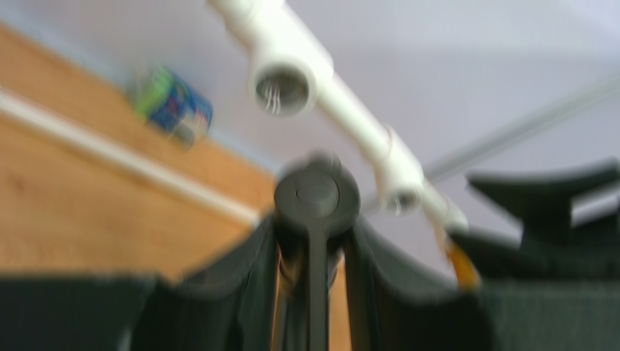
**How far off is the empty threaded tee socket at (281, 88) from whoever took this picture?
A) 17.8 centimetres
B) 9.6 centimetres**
A)

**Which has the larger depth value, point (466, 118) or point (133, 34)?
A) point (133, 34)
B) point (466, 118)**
B)

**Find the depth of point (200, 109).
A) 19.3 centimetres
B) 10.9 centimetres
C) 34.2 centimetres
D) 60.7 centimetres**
D)

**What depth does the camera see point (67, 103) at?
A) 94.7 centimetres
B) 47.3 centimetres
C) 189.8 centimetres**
B)

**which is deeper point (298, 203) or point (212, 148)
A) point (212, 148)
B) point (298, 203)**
A)

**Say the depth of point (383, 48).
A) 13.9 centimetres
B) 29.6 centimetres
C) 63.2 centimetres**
C)

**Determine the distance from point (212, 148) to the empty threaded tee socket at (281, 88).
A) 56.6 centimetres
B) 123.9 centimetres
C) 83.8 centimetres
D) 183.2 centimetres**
A)

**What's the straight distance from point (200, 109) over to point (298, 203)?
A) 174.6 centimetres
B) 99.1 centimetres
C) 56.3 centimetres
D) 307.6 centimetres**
C)

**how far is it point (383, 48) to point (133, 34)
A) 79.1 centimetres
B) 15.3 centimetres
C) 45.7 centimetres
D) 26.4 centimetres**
C)

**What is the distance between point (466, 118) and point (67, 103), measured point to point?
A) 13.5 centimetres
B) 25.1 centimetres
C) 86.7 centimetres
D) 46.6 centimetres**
C)

